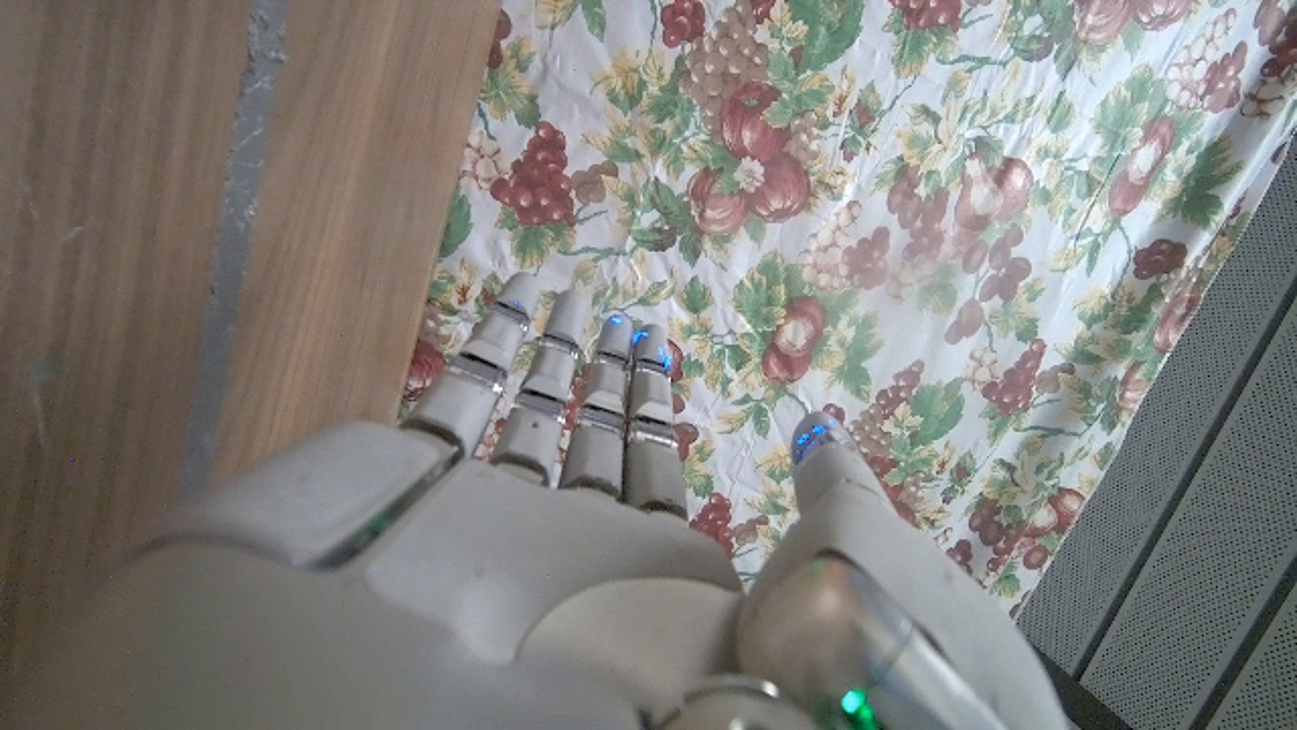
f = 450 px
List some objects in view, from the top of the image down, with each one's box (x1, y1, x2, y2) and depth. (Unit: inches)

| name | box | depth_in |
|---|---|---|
| floral tablecloth | [405, 0, 1297, 608] | 19.8 |
| brown wooden board | [215, 0, 499, 477] | 10.6 |

